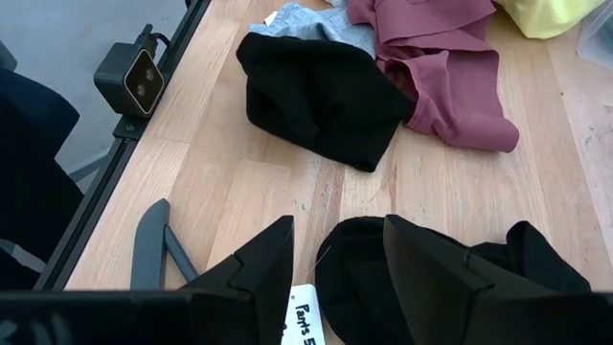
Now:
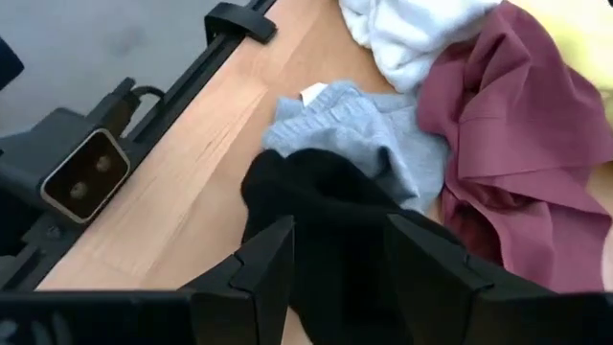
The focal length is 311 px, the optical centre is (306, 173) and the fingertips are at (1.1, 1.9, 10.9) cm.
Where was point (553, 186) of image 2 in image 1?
[451, 39]
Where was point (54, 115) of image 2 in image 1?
[115, 47]
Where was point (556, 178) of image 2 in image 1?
[455, 34]
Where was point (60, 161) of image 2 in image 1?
[129, 67]
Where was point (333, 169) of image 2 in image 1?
[295, 42]
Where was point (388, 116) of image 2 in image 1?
[328, 20]
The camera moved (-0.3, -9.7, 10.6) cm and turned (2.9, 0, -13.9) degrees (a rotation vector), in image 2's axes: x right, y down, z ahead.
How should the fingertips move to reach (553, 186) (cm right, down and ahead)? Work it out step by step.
Same point in image 1: (451, 39)
Lens distortion: small
With the camera's turn undone = (451, 39) rotated by (-2.9, 0, 13.9) degrees = (474, 95)
Parallax in y = 95 - 186 = -91 px
Pixels from centre = 95 - 173 = -78 px
Depth = (focal length * move down - pixels from centre * move ahead) / parallax = (311 * (-9.7) - (-78) * 10.6) / (-91) = (-3016.7 - (-826.8)) / (-91) = -2189.9 / (-91) = 24.1 cm
Right of the camera ~ 19.4 cm
Down from the camera ~ 1.0 cm
From the fingertips = (right, down, depth) - fingertips = (19.4, 1.0, 24.1) - (1.1, 1.9, 10.9) = (18.3, -0.9, 13.2) cm
Is that point where the fingertips would close? no
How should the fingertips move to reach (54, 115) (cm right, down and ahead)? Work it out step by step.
Same point in image 1: (115, 47)
Lens distortion: small
With the camera's turn undone = (115, 47) rotated by (-2.9, 0, 13.9) degrees = (152, 24)
Parallax in x = 152 - 54 = 98 px
Pixels from centre = 152 - 306 = -154 px
Depth = (focal length * move right - pixels from centre * move ahead) / parallax = (311 * (-0.3) - (-154) * 10.6) / 98 = (-93.3 - (-1632.4)) / 98 = 1539.1 / 98 = 15.7 cm
Right of the camera ~ -13.0 cm
Down from the camera ~ -3.0 cm
From the fingertips = (right, down, depth) - fingertips = (-13.0, -3.0, 15.7) - (1.1, 1.9, 10.9) = (-14.1, -4.9, 4.8) cm
Is that point where the fingertips would close? no
